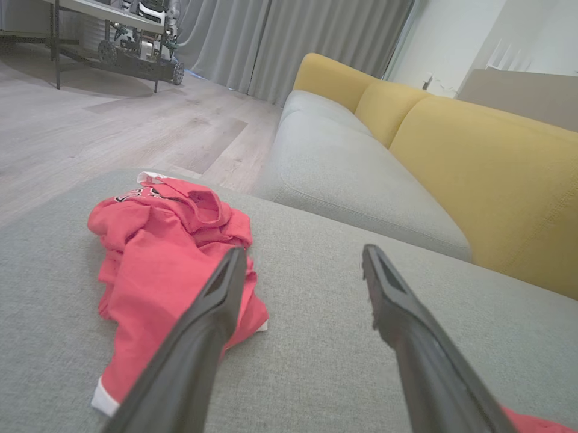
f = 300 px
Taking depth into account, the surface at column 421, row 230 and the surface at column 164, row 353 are 71.6 cm apart.
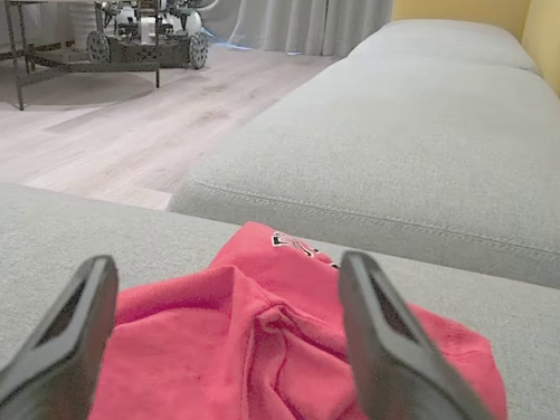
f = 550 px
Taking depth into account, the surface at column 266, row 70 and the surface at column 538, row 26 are 152.7 cm apart.
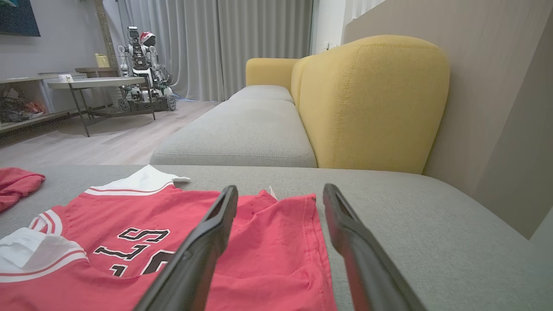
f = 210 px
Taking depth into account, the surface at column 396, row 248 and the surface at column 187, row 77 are 410.4 cm apart.
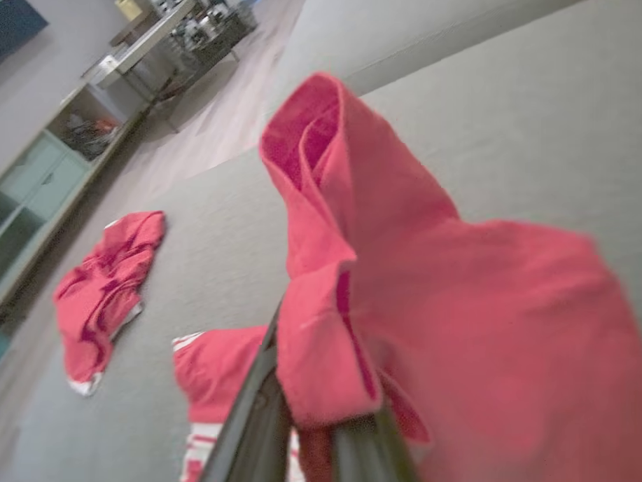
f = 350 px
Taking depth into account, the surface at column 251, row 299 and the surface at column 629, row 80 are 31.3 cm apart.
